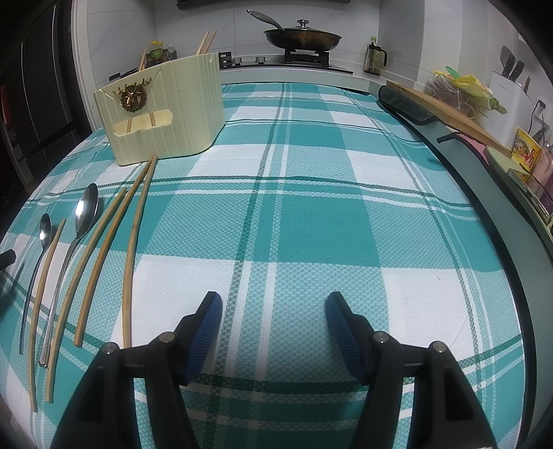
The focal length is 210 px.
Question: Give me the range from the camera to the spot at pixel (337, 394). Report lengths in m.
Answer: 0.085

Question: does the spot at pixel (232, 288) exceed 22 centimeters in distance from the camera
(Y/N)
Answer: N.

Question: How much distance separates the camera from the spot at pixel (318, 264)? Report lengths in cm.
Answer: 13.6

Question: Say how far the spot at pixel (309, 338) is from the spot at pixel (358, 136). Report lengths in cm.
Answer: 28.0

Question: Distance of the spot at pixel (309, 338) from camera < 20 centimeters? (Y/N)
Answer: Y.

